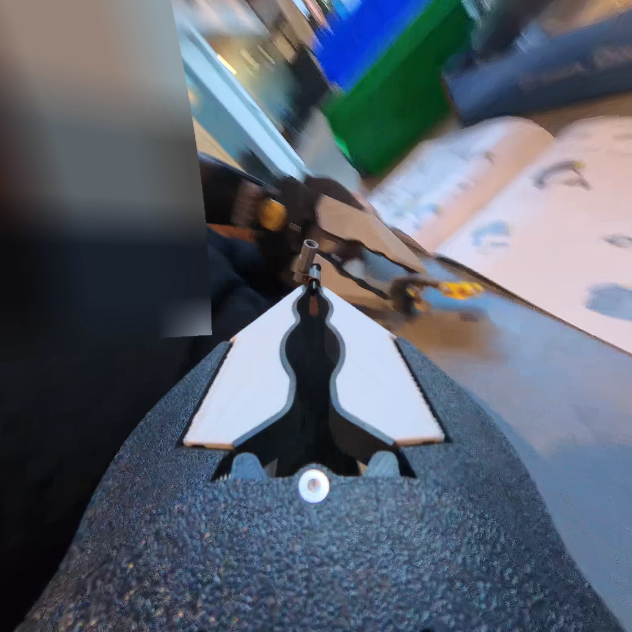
I'd like the distance from the camera to the surface at 558,398. Report lengths in mm.
=> 125
The surface at 271,365 closer than 200 mm to the lens? Return a boolean.
=> True
Does the camera see the surface at 591,174 at a greater distance than the green bin @ 393,102? Return a boolean.
=> False
